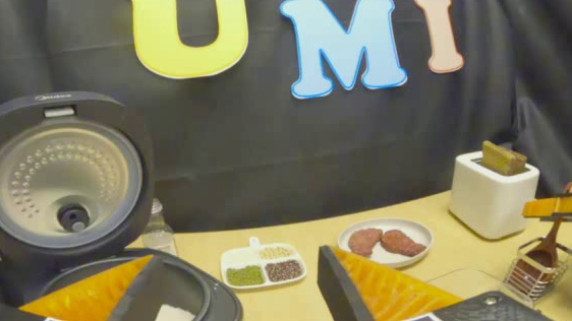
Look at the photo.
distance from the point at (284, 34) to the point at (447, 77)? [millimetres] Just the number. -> 583
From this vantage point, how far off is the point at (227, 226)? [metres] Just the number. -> 0.904
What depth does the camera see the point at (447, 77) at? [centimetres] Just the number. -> 96.8
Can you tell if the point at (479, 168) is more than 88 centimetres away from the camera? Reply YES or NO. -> NO
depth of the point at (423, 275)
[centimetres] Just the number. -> 56.0
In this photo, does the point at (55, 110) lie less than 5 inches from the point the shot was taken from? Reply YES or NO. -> NO
